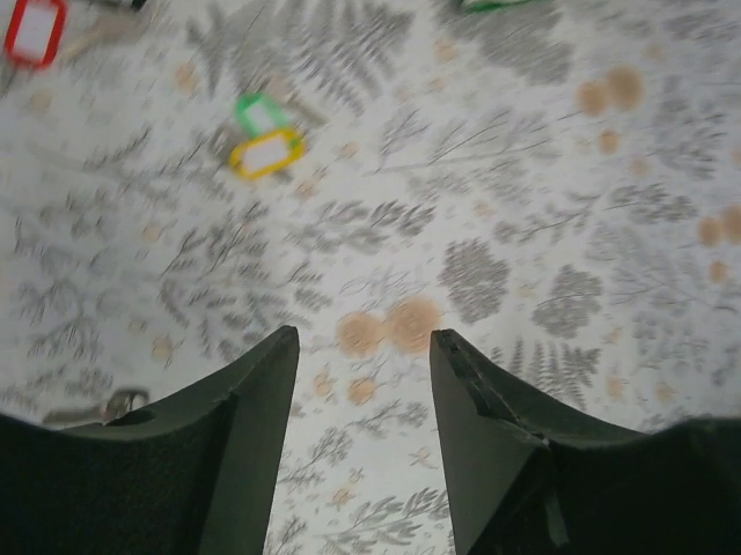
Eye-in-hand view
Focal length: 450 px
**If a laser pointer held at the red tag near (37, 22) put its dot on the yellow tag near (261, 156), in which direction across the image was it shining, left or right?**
right

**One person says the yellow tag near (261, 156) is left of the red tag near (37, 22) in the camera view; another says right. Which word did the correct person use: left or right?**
right

